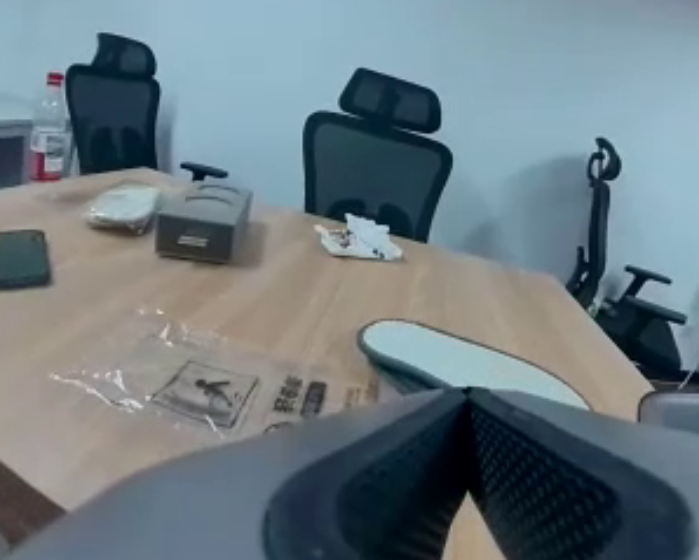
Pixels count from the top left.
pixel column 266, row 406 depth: 0.327m.
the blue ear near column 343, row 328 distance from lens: Not in view.
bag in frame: Yes.
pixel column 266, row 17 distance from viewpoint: 1.452m.
